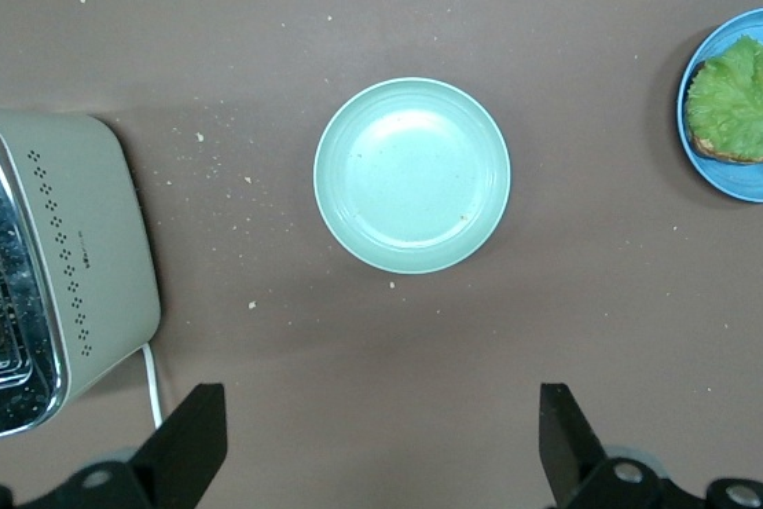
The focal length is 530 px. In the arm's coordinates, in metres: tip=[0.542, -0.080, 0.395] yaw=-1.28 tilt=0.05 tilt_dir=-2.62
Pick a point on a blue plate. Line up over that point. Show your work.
Blue plate: at (411, 167)
Spot straight below the gripper: (404, 202)
Gap right in the image ≈ 0.009 m
Gap up in the image ≈ 0.036 m
Image right, in the arm's axes = (cos(yaw), sin(yaw)) = (cos(-1.28), sin(-1.28)) = (0.287, -0.958)
Image up, in the arm's axes = (-sin(yaw), cos(yaw)) = (0.958, 0.287)
Move = gap right × image right + gap up × image up = 0.009 × (0.287, -0.958) + 0.036 × (0.958, 0.287) = (0.037, 0.002) m
Target = tip + move = (0.542, -0.080) + (0.037, 0.002) = (0.579, -0.078) m
Length of the move = √(0.037² + 0.002²) = 0.037 m
Lined up before moving (within 0.02 m)? 0.037 ≥ 0.02, so no
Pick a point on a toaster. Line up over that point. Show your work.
Toaster: at (66, 304)
Spot straight below the gripper: (404, 202)
Gap right in the image ≈ -0.257 m
Gap up in the image ≈ -0.050 m
Image right, in the arm's axes = (cos(yaw), sin(yaw)) = (cos(-1.28), sin(-1.28)) = (0.287, -0.958)
Image up, in the arm's axes = (-sin(yaw), cos(yaw)) = (0.958, 0.287)
Move = gap right × image right + gap up × image up = -0.257 × (0.287, -0.958) + (-0.050) × (0.958, 0.287) = (-0.122, 0.232) m
Target = tip + move = (0.542, -0.080) + (-0.122, 0.232) = (0.420, 0.152) m
Length of the move = √((-0.122)² + 0.232²) = 0.262 m
Lined up before moving (within 0.02 m)? 0.262 ≥ 0.02, so no
